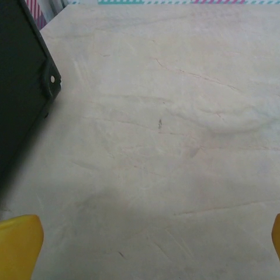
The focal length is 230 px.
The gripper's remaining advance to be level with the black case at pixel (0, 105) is 8 cm.
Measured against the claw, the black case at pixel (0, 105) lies left.
